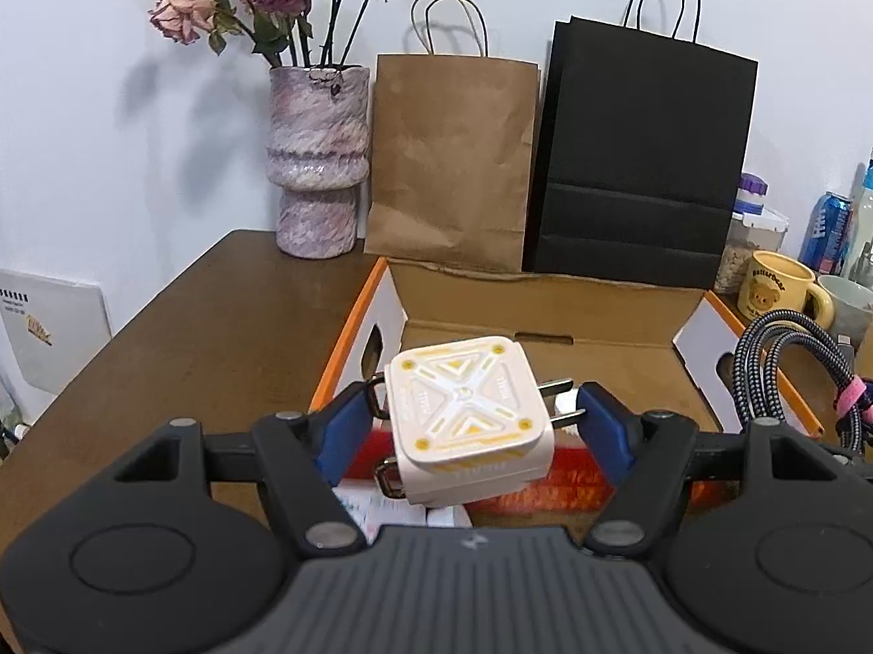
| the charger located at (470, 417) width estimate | 4cm |
